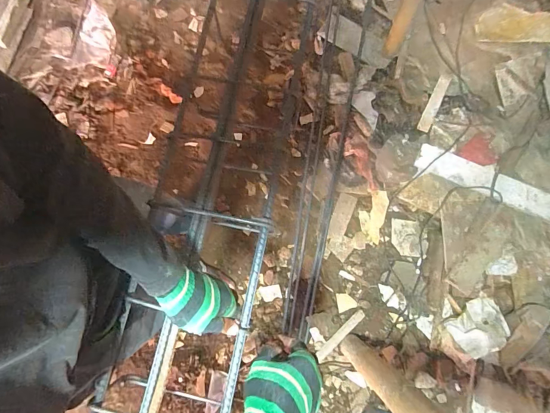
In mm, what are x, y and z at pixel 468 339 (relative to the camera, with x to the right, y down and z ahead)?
(723, 498, 1252)

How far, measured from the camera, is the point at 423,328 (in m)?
1.266

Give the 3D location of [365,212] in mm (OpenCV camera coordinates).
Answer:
(369, 25, 1362)

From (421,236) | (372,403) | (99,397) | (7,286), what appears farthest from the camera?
(421,236)

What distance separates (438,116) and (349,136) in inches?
13.93

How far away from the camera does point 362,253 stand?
1.337m

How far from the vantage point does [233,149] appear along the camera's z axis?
4.676 feet

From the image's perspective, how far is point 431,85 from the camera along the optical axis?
1.382 metres

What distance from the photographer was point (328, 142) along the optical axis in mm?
1418

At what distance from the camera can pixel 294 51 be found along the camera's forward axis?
154.0 cm

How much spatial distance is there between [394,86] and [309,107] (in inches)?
14.27

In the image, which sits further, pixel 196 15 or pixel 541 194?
pixel 196 15

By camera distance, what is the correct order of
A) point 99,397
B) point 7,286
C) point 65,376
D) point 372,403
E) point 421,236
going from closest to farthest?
point 7,286 → point 65,376 → point 99,397 → point 372,403 → point 421,236

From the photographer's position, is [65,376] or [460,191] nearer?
[65,376]

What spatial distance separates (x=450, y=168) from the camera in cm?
130.6

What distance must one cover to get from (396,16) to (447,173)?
2.464 feet

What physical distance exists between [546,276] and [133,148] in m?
1.708

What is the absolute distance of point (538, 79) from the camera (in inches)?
53.73

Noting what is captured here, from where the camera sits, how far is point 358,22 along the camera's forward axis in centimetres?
156.2

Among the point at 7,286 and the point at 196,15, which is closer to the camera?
the point at 7,286

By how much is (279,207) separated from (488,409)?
106.7cm

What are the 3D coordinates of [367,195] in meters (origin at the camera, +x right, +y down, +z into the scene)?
(0.377, -0.045, 1.364)

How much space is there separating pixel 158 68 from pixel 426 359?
161.2 centimetres
